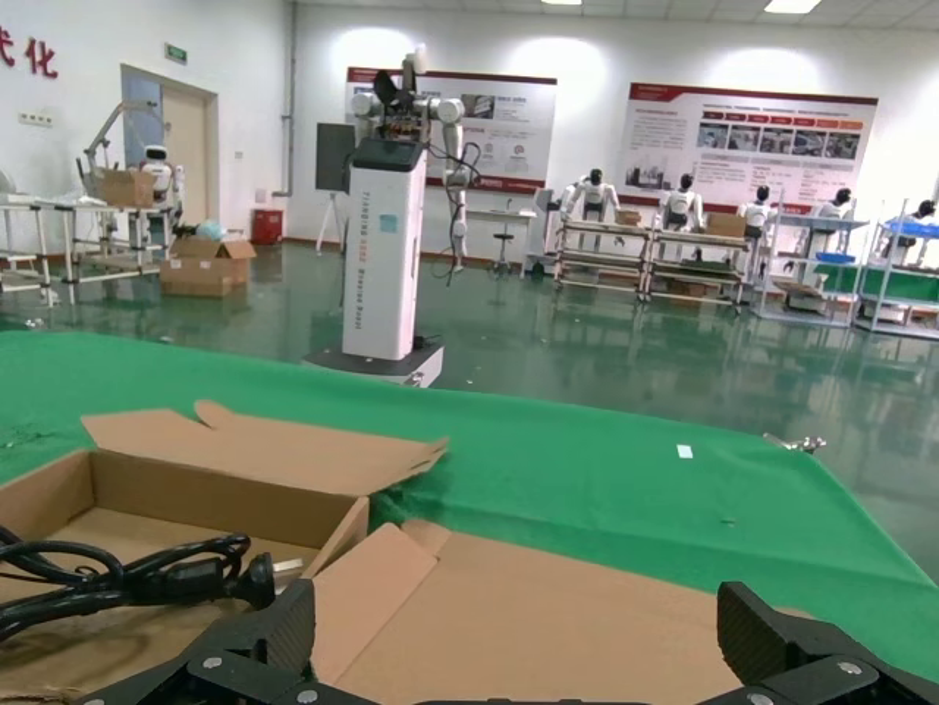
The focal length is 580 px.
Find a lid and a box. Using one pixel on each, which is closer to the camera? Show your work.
Lid: pixel (304, 456), depth ≈ 57.7 cm
Box: pixel (203, 268), depth ≈ 472.0 cm
Comparison: 57.7 < 472.0
Answer: lid
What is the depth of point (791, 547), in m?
0.519
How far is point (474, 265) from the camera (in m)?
6.842
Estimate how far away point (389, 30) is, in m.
6.449
